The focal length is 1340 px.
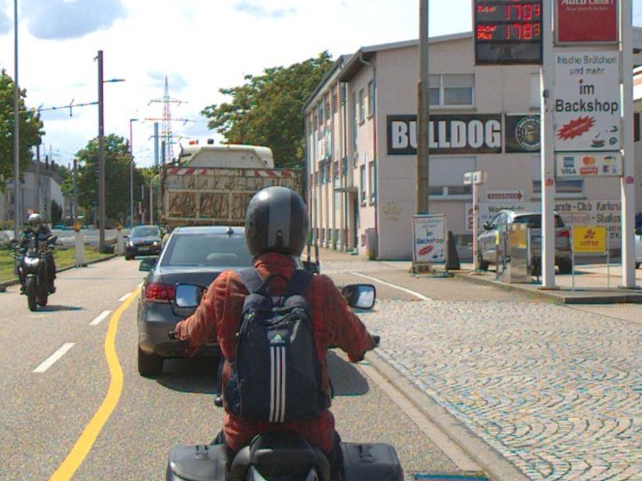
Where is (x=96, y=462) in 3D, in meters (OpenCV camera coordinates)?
(-1.45, 1.37, 8.67)

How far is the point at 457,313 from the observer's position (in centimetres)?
2165

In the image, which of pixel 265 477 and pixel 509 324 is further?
pixel 509 324

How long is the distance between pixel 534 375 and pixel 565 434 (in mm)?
3634

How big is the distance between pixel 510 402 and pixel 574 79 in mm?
15570

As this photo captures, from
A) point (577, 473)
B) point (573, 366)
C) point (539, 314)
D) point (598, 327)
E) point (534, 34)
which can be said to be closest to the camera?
point (577, 473)

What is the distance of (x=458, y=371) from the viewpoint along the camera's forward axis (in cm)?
1378

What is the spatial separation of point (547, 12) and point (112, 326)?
11.1 metres

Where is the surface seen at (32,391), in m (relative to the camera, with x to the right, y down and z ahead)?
(-2.65, 1.32, 12.23)

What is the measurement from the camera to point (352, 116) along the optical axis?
195 feet

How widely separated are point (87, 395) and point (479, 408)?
3.56 metres

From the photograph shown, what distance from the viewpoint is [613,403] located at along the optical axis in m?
11.1

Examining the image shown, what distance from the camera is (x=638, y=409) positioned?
10.6 meters

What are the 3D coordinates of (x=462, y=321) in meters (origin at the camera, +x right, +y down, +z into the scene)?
(2.09, 1.14, 20.03)

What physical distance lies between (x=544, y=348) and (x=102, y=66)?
185 ft

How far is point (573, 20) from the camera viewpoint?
2586cm

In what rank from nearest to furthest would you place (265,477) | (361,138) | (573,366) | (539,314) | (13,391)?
1. (265,477)
2. (13,391)
3. (573,366)
4. (539,314)
5. (361,138)

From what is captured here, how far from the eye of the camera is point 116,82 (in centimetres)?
6933

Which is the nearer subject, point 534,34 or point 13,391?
point 13,391

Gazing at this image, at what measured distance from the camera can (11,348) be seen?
16.5m

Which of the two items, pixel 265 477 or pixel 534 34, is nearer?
pixel 265 477

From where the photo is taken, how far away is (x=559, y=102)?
25.9 metres

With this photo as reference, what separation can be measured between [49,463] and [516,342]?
8.90 metres
